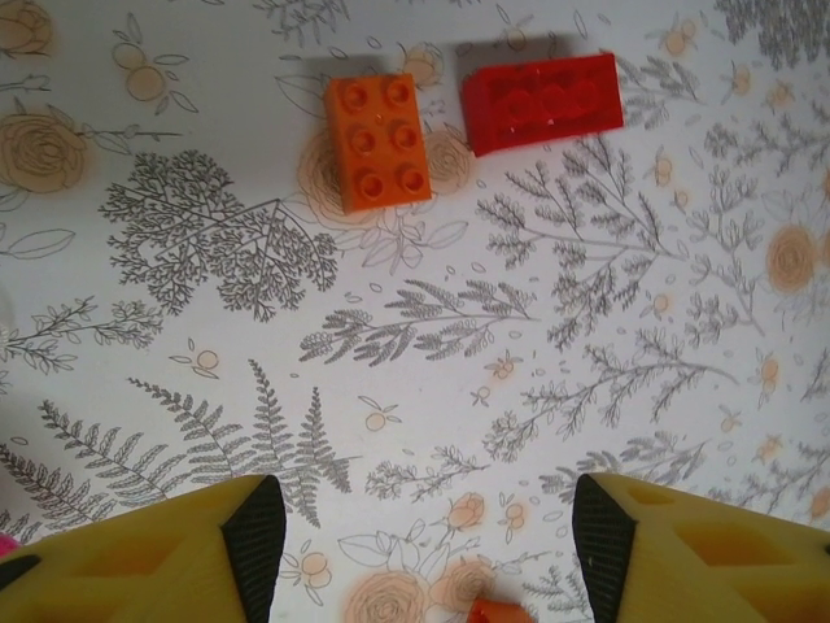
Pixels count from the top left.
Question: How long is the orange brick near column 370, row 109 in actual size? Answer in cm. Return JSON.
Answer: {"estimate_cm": 4.7}

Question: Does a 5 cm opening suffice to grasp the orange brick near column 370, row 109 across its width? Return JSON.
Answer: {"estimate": true}

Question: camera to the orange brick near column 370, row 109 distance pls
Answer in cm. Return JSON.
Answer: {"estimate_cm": 18.5}

